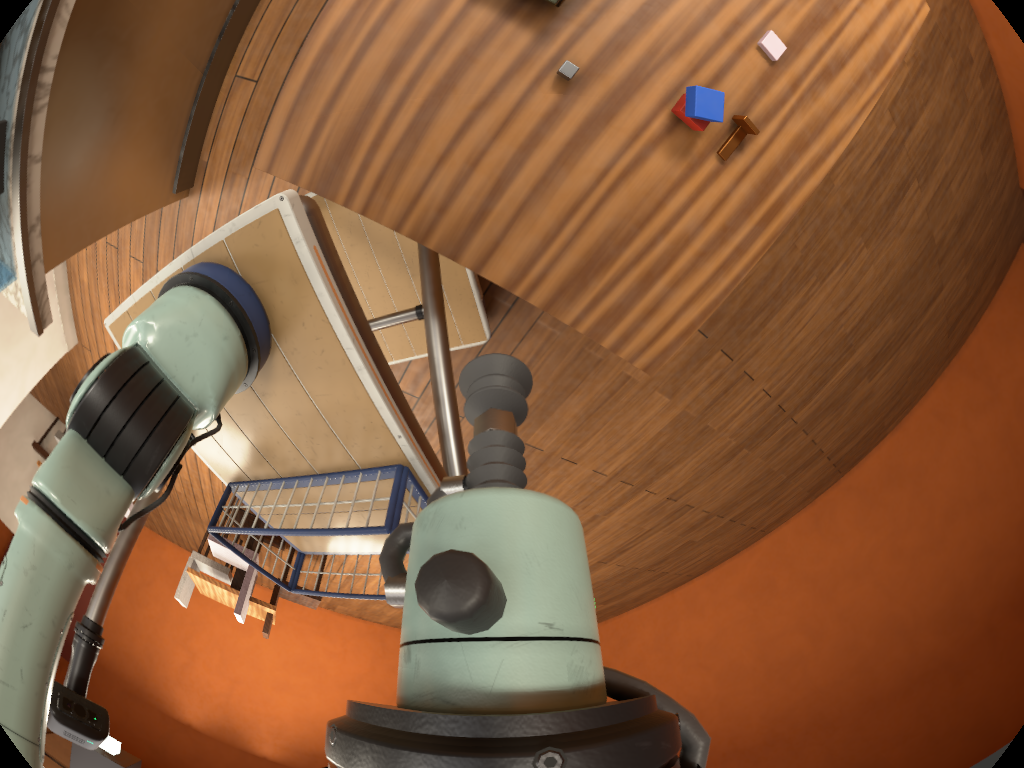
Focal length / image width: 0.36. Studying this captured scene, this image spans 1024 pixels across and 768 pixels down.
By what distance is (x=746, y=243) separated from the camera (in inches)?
21.67

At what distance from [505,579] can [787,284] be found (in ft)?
6.252

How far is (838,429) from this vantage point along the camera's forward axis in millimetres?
2056

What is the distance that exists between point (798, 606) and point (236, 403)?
4.229m

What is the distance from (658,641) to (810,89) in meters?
4.973

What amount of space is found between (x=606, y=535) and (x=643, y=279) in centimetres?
249.3

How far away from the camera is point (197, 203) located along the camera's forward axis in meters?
1.028

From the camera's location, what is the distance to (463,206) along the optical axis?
0.520m

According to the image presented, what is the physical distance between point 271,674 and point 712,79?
19.441 feet

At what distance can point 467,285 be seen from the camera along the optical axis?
1.229m

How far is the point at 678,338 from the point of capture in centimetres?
67.9

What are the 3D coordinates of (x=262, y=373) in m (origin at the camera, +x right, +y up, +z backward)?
(-0.334, 0.014, -0.418)

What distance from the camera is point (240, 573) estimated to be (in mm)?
2216

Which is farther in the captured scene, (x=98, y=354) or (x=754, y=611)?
(x=754, y=611)

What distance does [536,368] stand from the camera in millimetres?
1632

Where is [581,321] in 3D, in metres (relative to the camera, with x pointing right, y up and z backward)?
(0.125, 0.113, -0.653)

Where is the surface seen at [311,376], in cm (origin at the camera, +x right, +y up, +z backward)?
(-25.5, 1.0, -42.5)

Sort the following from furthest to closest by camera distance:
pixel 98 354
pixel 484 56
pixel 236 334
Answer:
pixel 98 354
pixel 484 56
pixel 236 334

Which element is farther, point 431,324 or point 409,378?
point 409,378

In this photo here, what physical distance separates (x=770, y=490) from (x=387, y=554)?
10.926ft

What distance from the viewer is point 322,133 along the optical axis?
42.3 cm

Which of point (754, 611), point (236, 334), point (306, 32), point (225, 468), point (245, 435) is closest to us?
point (236, 334)

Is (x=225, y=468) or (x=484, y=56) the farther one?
(x=225, y=468)
